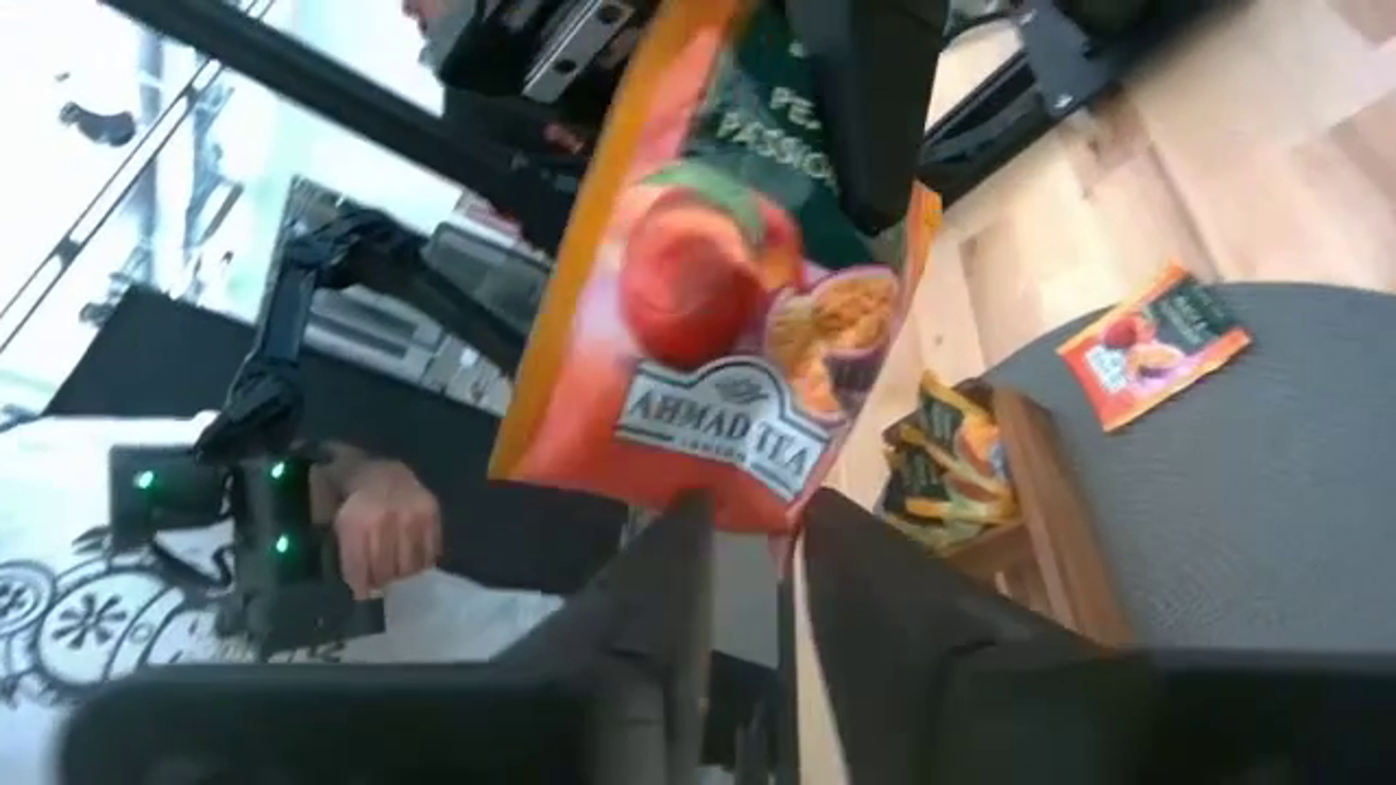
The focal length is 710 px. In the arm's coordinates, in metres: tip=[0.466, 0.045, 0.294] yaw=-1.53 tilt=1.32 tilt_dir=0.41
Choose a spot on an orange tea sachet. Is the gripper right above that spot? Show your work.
Orange tea sachet: at (720, 306)
Going straight down, the gripper lands: right of the image
Error right in the image ≈ 0.018 m (measured parallel to the ground, though from here the point appears left of the landing spot)
Error up in the image ≈ 0.019 m
Image right, in the arm's axes = (cos(yaw), sin(yaw)) = (cos(-1.53), sin(-1.53)) = (0.041, -0.999)
Image up, in the arm's axes = (-sin(yaw), cos(yaw)) = (0.999, 0.041)
Move = error right × image right + error up × image up = 0.018 × (0.041, -0.999) + 0.019 × (0.999, 0.041) = (0.020, -0.017) m
New position = tip + move = (0.466, 0.045) + (0.020, -0.017) = (0.486, 0.028) m
Distance to move = √(0.020² + (-0.017)²) = 0.026 m
Lined up (within 0.02 m)? 0.026 ≥ 0.02, so no
